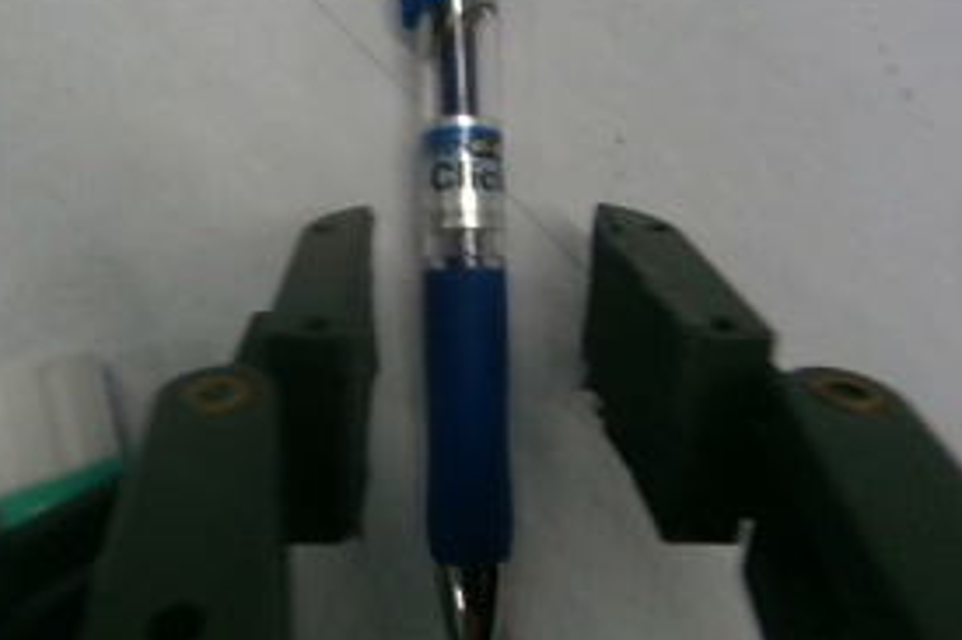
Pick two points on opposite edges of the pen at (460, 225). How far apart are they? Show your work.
Physical span ~ 1.1 cm
Opposite edges: (421, 227), (501, 224)
Apparent span = sqrt((501 - 421)**2 + (227 - 224)**2) = 80 px
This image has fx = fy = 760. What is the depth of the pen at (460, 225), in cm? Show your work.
Distance from the camera = focal length * physical span / apparent span = 760 * 1.1 / 80 = 10.5 cm
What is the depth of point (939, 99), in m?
0.117
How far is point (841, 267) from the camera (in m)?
0.114
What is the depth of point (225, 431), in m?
0.063
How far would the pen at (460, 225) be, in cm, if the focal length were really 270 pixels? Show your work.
Distance from the camera = focal length * physical span / apparent span = 270 * 1.1 / 80 = 3.7 cm
